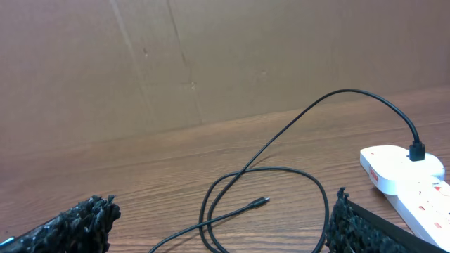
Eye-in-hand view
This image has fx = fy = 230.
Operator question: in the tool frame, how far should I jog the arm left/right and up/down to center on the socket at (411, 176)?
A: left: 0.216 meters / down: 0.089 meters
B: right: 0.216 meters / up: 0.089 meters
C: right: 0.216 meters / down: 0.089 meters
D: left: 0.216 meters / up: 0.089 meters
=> C
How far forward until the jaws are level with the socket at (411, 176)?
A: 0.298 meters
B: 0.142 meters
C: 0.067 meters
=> B
